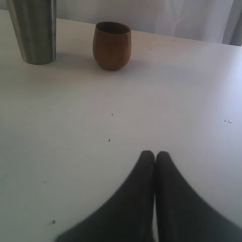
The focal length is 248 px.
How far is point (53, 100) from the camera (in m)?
0.39
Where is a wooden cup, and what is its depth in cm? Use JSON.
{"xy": [112, 45], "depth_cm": 45.7}
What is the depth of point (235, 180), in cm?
31.5
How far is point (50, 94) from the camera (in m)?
0.41
